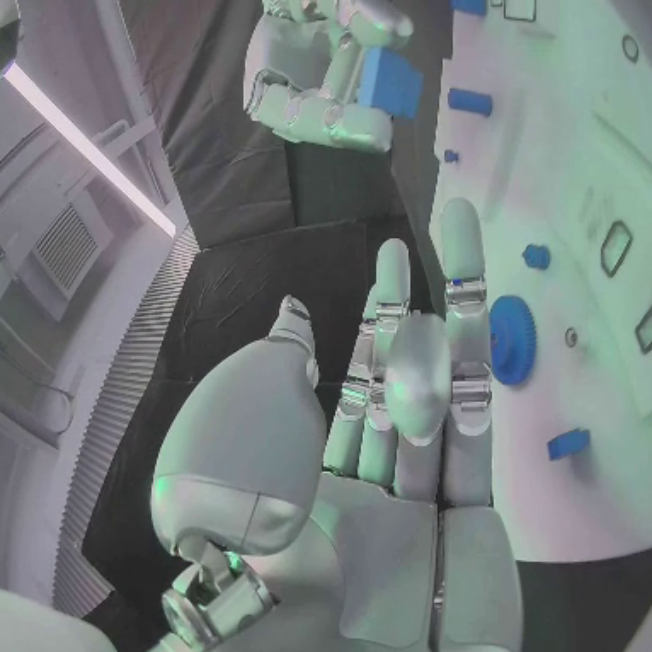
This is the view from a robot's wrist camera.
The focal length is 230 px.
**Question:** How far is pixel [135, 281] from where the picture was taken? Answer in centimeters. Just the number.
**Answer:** 156.7

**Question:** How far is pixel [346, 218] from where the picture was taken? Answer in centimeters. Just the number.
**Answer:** 123.8

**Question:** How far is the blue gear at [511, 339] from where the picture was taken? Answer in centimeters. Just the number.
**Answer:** 14.6

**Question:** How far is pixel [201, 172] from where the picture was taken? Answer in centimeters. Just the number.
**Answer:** 104.2

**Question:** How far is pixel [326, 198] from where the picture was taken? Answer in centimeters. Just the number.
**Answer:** 117.1

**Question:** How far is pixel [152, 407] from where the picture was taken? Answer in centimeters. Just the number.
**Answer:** 87.8

